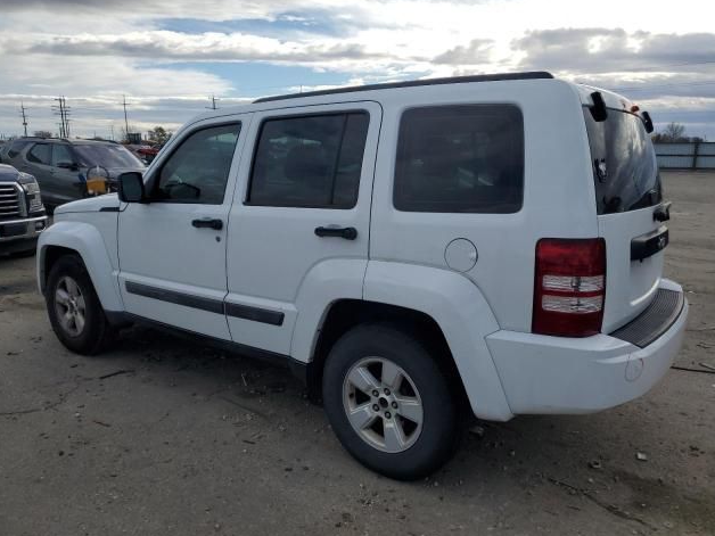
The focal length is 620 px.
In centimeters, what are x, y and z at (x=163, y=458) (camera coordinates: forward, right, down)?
(349, -109, 106)

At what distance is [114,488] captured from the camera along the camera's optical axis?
3185 millimetres

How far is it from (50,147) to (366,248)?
1234 centimetres

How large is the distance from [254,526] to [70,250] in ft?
10.4

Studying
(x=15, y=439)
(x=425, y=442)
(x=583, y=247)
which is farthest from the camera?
(x=15, y=439)

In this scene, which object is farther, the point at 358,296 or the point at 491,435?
the point at 491,435

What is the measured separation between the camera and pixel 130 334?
18.7 ft

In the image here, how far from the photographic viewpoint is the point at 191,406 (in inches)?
164

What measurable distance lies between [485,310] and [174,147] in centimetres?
254

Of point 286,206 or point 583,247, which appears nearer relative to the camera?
point 583,247

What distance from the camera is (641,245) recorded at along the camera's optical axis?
2.92m

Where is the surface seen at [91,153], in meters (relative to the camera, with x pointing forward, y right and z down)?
(13.17, -5.61, -2.43)

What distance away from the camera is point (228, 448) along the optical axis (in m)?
3.60

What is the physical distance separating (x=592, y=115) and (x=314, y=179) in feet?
4.78

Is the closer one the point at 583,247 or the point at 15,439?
the point at 583,247

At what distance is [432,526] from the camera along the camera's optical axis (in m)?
2.87

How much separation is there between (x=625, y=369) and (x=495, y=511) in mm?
936

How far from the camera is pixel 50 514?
297cm

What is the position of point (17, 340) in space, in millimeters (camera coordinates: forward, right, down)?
(5562, -3027, 649)

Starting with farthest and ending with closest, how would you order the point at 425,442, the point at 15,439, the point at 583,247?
the point at 15,439 → the point at 425,442 → the point at 583,247

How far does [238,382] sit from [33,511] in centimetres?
174

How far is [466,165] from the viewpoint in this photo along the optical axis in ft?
9.52

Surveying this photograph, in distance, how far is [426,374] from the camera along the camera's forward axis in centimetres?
298
